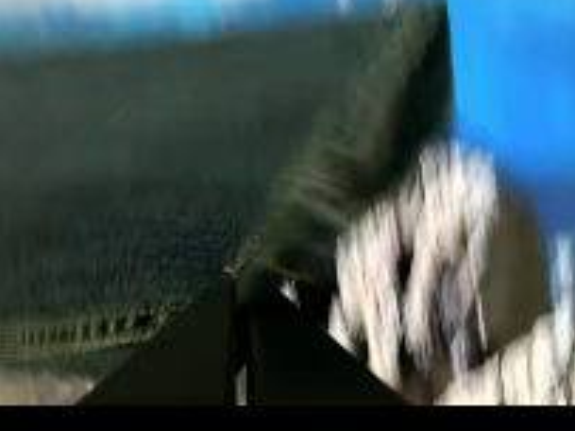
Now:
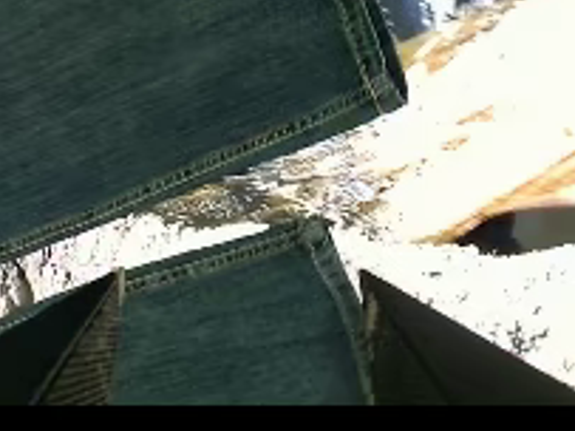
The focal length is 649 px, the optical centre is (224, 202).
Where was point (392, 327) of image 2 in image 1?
on the gripper
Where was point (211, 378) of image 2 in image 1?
out of view
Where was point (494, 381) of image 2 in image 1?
on the gripper
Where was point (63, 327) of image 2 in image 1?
on the gripper
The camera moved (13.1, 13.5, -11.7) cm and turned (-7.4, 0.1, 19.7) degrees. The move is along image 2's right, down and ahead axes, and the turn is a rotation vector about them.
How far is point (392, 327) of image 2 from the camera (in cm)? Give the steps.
Same point in image 1: it moves with the camera, so can't triangulate
Estimated depth ≈ 14.1 cm
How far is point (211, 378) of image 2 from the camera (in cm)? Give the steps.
Same point in image 1: out of view, so can't triangulate
Estimated depth ≈ 50.5 cm
